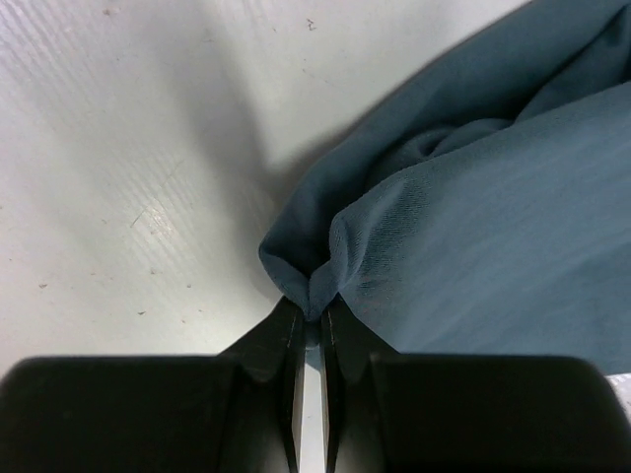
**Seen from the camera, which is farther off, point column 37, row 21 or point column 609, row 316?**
point column 609, row 316

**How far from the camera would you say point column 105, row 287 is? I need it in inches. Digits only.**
6.2

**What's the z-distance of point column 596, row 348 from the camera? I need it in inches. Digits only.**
9.2

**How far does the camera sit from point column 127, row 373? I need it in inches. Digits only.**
1.3

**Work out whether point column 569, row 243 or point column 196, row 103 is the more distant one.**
point column 569, row 243

